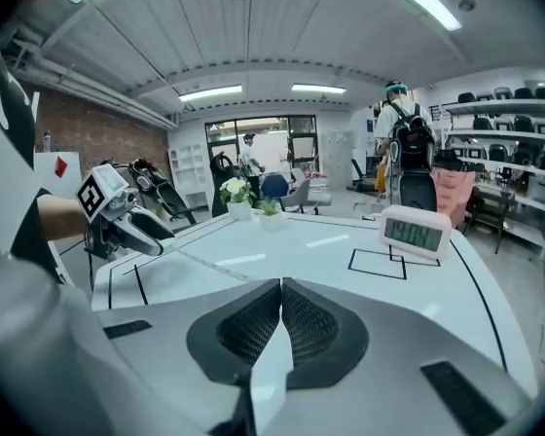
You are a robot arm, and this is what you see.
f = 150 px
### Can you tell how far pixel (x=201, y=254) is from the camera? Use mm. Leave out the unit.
343

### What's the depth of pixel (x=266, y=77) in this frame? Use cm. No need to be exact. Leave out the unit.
228

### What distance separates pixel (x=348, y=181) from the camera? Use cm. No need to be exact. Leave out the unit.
433

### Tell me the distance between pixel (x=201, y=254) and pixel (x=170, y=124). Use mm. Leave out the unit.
4306

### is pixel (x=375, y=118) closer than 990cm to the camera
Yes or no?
yes

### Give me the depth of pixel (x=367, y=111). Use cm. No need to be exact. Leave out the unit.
388

